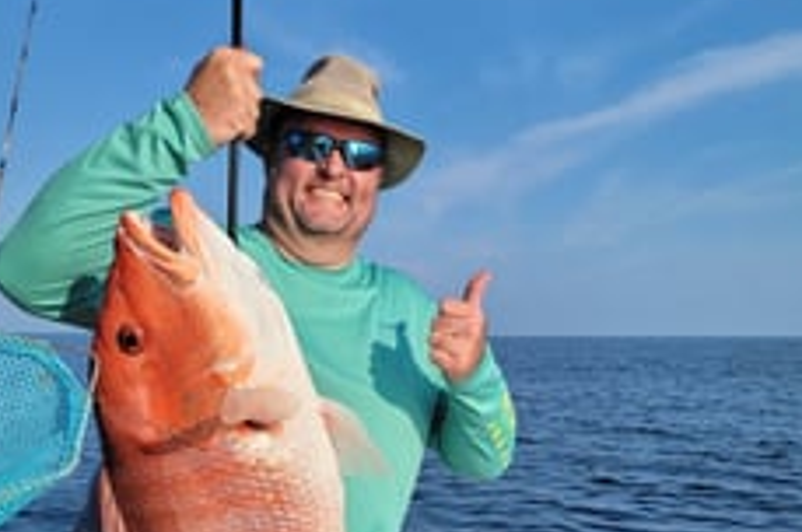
Measured across, the wide brim hat located at x=341, y=103 comes to twenty-seven centimetres.
The Euclidean distance from the mint green shirt located at x=330, y=337 to the wide brim hat located at x=341, y=103 measures thirty-seven centimetres.
The wide brim hat located at x=341, y=103 has a depth from the camera of one hundred seventy centimetres.
